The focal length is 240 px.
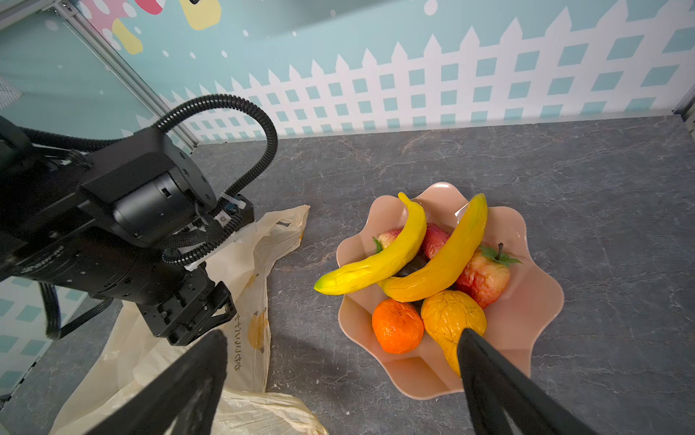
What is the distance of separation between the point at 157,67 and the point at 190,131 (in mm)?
212

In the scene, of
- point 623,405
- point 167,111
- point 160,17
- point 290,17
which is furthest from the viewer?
point 167,111

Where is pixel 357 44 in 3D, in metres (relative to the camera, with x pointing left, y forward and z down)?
(-0.031, 0.476, -0.303)

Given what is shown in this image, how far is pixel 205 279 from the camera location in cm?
25.4

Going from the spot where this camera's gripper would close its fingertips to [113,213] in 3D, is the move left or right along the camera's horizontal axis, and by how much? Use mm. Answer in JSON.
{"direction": "left", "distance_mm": 159}

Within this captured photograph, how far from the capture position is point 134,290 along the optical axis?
0.22 m

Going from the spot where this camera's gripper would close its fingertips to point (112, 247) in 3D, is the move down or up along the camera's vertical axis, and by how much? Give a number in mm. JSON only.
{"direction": "up", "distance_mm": 23}

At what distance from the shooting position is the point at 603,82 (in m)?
0.41

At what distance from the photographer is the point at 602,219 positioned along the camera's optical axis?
336 millimetres

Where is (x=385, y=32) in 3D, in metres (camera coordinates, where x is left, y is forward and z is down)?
(-0.080, 0.447, -0.305)

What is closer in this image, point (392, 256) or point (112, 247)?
point (112, 247)

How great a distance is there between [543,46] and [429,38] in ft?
0.59

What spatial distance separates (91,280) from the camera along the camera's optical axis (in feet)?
0.64

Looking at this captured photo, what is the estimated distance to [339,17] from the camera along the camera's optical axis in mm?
450

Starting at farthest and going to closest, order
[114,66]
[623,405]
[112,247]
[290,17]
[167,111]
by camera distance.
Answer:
[167,111] → [114,66] → [290,17] → [623,405] → [112,247]

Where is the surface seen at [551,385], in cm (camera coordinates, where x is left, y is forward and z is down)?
(-22.9, 26.5, 17.8)

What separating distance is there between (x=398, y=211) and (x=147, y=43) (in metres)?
0.74

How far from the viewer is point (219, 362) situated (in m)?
0.09

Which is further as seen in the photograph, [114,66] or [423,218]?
[114,66]

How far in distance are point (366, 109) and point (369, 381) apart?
50.8 centimetres

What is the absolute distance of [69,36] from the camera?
590mm

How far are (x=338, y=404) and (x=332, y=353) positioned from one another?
0.06m

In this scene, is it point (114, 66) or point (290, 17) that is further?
point (114, 66)

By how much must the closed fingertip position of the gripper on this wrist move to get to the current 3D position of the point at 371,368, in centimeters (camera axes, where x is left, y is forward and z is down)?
(-4.0, 23.2, 14.7)

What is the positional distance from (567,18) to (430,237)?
0.37 meters

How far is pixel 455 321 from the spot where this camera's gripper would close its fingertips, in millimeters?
215

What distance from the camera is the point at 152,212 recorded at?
0.580ft
